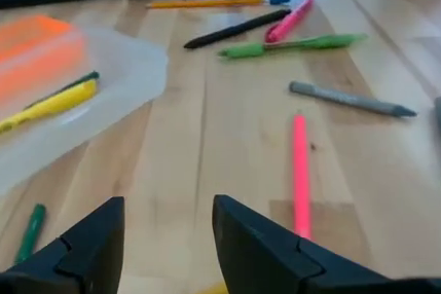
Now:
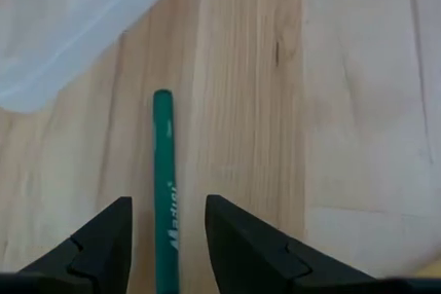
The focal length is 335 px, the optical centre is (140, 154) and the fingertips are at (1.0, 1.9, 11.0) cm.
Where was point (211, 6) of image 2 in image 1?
[86, 162]
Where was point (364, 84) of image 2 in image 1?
[162, 203]
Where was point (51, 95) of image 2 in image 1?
out of view
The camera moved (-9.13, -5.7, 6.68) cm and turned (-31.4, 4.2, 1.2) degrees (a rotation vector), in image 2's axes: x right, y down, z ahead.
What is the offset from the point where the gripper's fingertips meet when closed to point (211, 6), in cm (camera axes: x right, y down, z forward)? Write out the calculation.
Same point in image 1: (86, 162)
Lens distortion: small
With the camera's turn undone = (86, 162) rotated by (31.4, -4.2, -1.2) degrees = (47, -40)
Shift in x = 47 - 211 = -164 px
Pixels from centre = 47 - 140 = -93 px
Depth = (focal length * move right - pixels from centre * move ahead) / shift = (335 * (-9.13) - (-93) * 6.68) / (-164) = (-3058.55 - (-621.24)) / (-164) = -2437.31 / (-164) = 14.9 cm
Right of the camera = (x - centre x) * depth / focal length = (211 - 140) * 14.9 / 335 = 3.2 cm
Down from the camera = (y - centre y) * depth / focal length = (6 - 154) * 14.9 / 335 = -6.6 cm
From the fingertips = (right, down, depth) - fingertips = (3.2, -6.6, 14.9) - (1.0, 1.9, 11.0) = (2.2, -8.5, 3.9) cm
Would closing now pinch that exact spot? no
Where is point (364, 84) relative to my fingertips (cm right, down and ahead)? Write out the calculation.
Same point in image 1: (162, 203)
Lens distortion: small
With the camera's turn undone = (162, 203) rotated by (31.4, -4.2, -1.2) degrees = (137, 11)
Shift in x = 137 - 364 = -227 px
Pixels from centre = 137 - 140 = -3 px
Depth = (focal length * move right - pixels from centre * move ahead) / shift = (335 * (-9.13) - (-3) * 6.68) / (-227) = (-3058.55 - (-20.04)) / (-227) = -3038.51 / (-227) = 13.4 cm
Right of the camera = (x - centre x) * depth / focal length = (364 - 140) * 13.4 / 335 = 9.0 cm
Down from the camera = (y - centre y) * depth / focal length = (84 - 154) * 13.4 / 335 = -2.8 cm
From the fingertips = (right, down, depth) - fingertips = (9.0, -2.8, 13.4) - (1.0, 1.9, 11.0) = (8.0, -4.7, 2.4) cm
Would closing now pinch that exact spot? no
